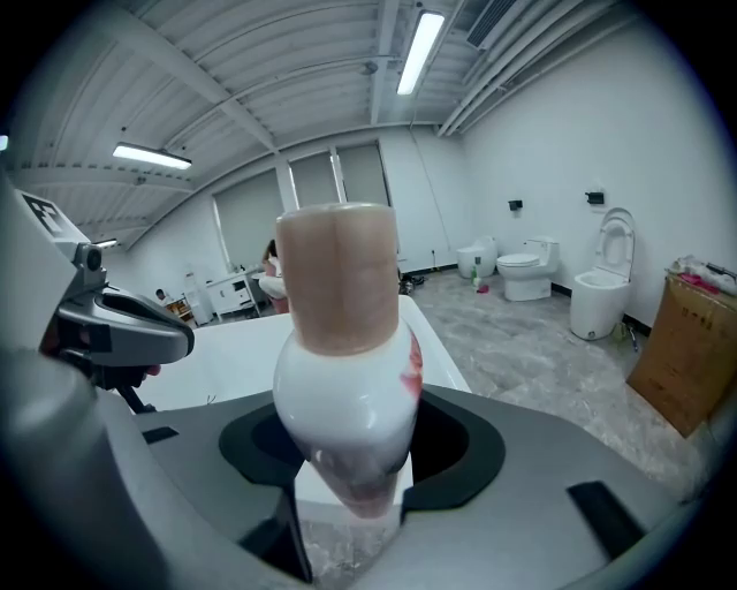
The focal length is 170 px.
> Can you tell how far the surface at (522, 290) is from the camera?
Roughly 4.7 ft.
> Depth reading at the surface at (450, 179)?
Maybe 8.1 ft.
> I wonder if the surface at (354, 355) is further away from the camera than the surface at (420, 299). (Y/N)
N
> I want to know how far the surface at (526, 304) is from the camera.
I'd estimate 4.5 ft.
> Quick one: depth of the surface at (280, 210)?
Around 8.6 ft.
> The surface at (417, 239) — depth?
Depth: 9.3 ft.
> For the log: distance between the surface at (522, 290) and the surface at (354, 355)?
Somewhere around 6.9 ft.
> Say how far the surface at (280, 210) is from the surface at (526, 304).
Best guess: 12.0 ft.
